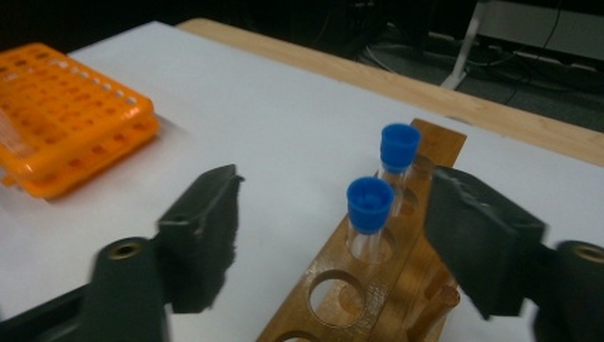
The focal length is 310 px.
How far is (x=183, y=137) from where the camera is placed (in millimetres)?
333

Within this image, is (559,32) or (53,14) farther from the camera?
(559,32)

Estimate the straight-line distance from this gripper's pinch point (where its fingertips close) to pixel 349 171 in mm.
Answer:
183

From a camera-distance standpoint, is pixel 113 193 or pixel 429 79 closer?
pixel 113 193

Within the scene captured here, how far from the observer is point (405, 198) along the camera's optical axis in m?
0.159

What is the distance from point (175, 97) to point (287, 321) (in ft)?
1.133

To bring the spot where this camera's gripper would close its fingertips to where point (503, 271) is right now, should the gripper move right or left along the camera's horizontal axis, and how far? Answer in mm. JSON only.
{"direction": "right", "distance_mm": 35}

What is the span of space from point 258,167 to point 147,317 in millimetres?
254

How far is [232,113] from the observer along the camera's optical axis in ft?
1.190

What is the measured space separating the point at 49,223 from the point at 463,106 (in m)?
0.462

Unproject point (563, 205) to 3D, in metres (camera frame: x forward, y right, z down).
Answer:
(0.259, 0.221, 0.030)

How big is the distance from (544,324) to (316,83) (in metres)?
0.375

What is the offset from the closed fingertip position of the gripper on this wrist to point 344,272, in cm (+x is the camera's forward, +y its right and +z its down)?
(2.0, 0.9, 3.7)

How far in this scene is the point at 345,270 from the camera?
0.434ft

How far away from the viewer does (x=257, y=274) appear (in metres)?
0.222

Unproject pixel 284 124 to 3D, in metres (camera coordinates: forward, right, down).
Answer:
(0.346, -0.019, -0.051)

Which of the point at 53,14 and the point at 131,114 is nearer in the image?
the point at 131,114

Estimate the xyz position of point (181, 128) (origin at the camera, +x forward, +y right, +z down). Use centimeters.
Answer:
(34.4, -13.3, -4.6)

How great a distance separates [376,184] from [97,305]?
9.0 centimetres

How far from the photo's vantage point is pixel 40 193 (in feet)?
0.832

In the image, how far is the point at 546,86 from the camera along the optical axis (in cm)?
154.1

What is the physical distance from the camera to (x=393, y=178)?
0.146m

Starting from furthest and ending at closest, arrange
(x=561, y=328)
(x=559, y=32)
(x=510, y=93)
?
(x=510, y=93)
(x=559, y=32)
(x=561, y=328)

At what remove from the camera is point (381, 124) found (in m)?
0.342

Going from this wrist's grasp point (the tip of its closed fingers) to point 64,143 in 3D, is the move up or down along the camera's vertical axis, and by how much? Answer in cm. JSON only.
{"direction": "up", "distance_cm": 2.9}

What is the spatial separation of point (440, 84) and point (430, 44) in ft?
1.510

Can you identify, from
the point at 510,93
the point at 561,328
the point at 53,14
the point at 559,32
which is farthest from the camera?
the point at 510,93
